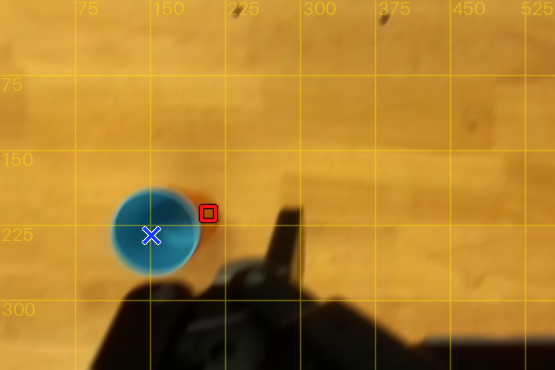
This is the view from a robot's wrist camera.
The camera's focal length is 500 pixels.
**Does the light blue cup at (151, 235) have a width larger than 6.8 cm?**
yes

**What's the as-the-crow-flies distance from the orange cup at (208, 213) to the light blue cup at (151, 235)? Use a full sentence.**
The distance of the orange cup at (208, 213) from the light blue cup at (151, 235) is about 7.1 cm.

